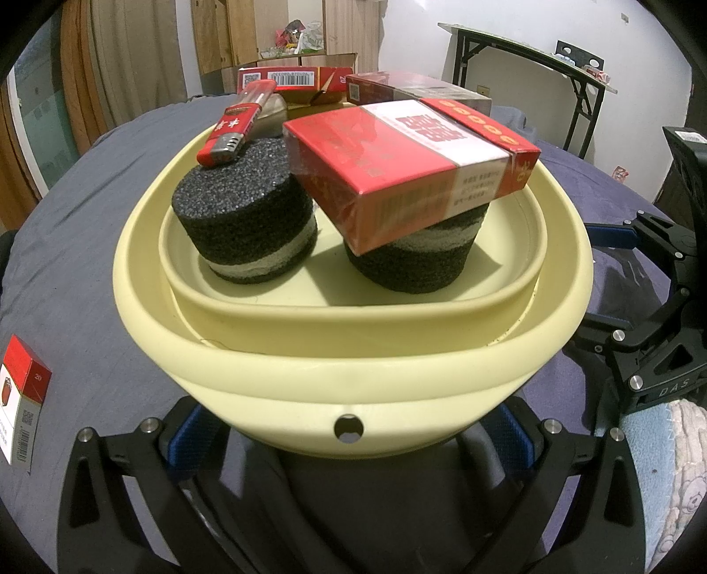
Q: Is a red cigarette pack in the frame? (yes/no)
A: yes
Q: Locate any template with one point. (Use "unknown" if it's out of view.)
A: unknown
Q: Can you tell if the spot at (210, 85) is more than 730 millimetres away from the camera? (yes/no)
A: yes
Q: For this photo, is the spot at (421, 66) or the spot at (403, 189) closer to the camera?
A: the spot at (403, 189)
